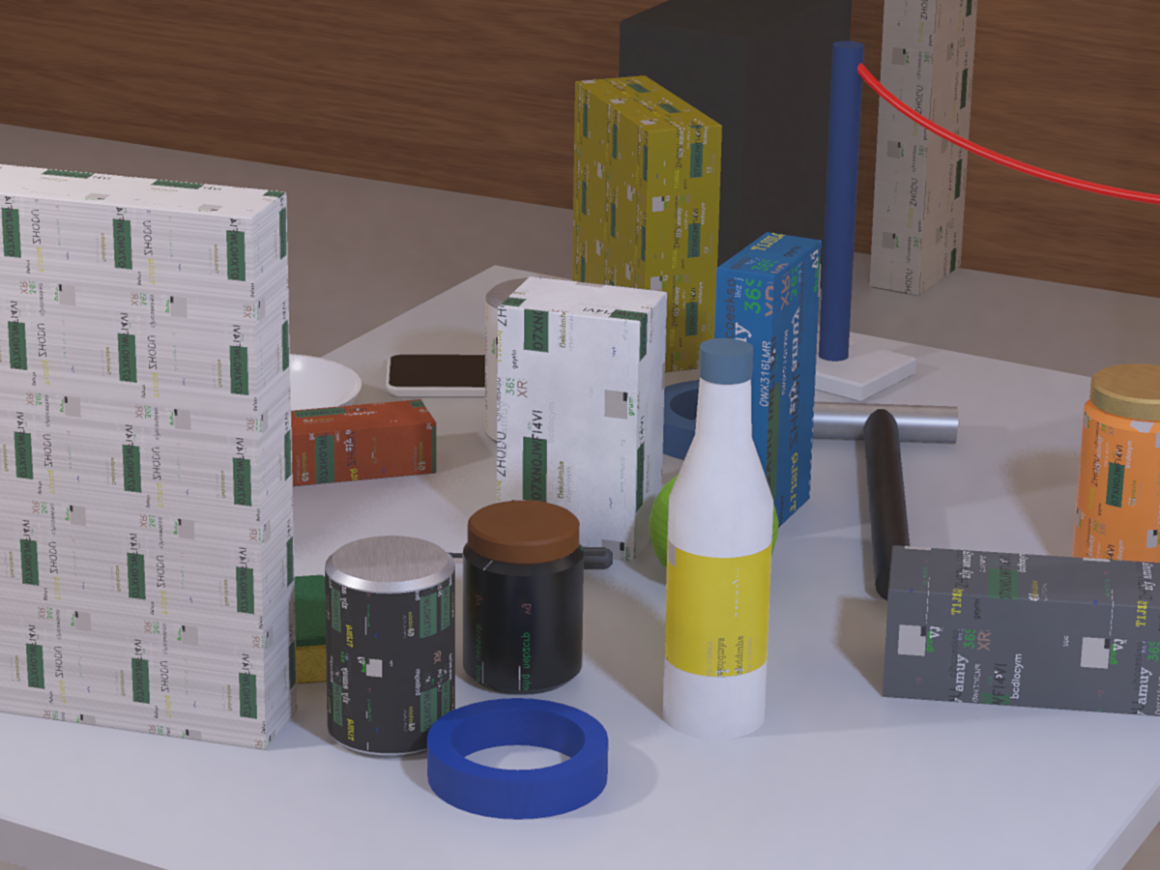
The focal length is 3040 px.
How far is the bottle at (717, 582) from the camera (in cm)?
180.1
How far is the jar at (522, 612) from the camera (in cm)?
183.3
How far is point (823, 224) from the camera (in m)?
4.864
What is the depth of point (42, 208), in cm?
166.0
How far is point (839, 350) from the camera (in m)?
2.323
